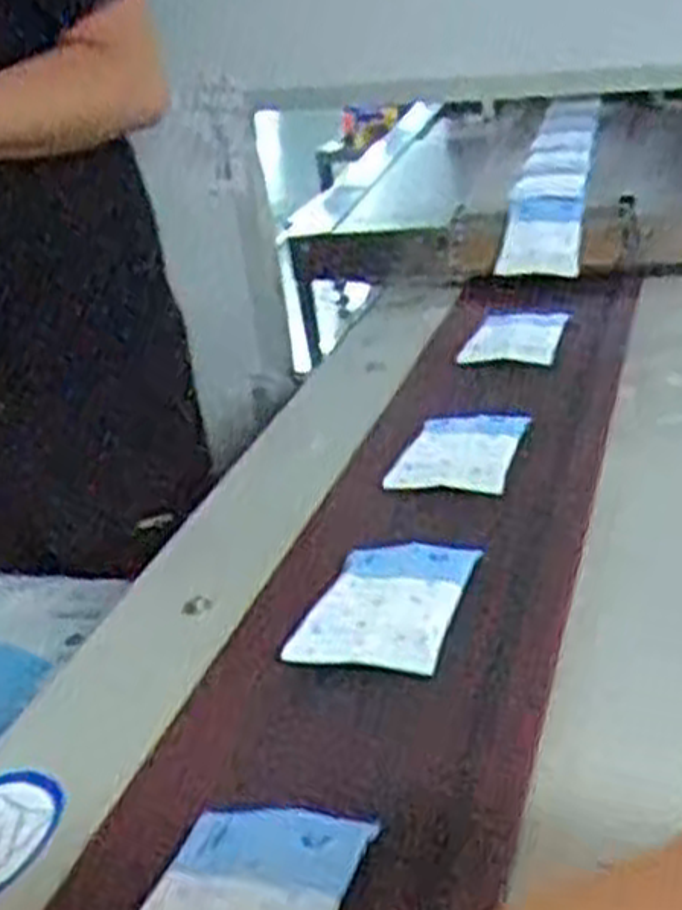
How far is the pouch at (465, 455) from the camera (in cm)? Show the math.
Edges: (382, 486), (530, 419)
Actual span ≈ 12.5 cm
Span in the image = √((530 - 382)² + (486 - 419)²) = 162 px
Focal length ≈ 1170 px
Distance = focal length · actual span / span in the image = 1170 · 12.5 / 162 = 90.3 cm
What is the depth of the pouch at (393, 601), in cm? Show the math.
Edges: (279, 659), (482, 552)
Actual span ≈ 13.9 cm
Span in the image = √((482 - 279)² + (659 - 552)²) = 229 px
Distance = focal length · actual span / span in the image = 1170 · 13.9 / 229 = 71.0 cm
